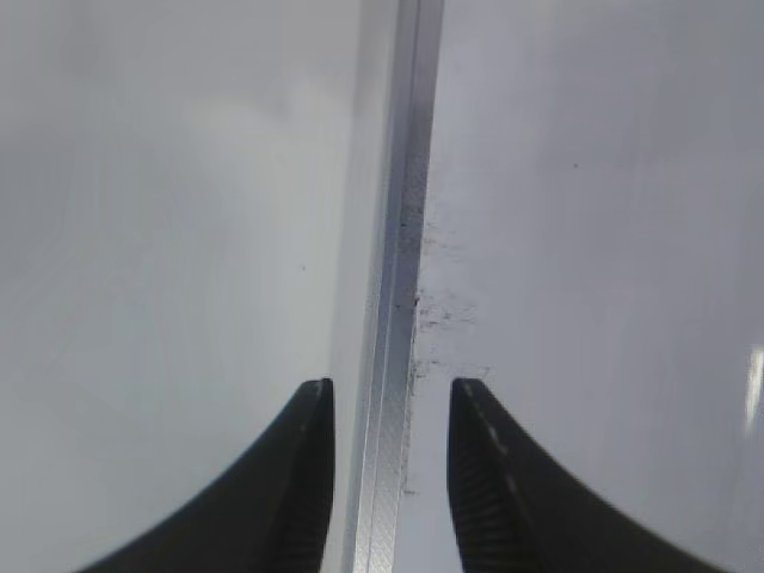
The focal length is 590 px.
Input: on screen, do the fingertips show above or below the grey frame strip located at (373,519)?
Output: above
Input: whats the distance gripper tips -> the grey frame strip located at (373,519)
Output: ~135 millimeters
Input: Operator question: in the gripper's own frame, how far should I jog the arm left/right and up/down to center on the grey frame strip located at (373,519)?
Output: left by 7 millimeters / down by 104 millimeters
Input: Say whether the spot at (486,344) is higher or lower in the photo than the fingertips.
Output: higher
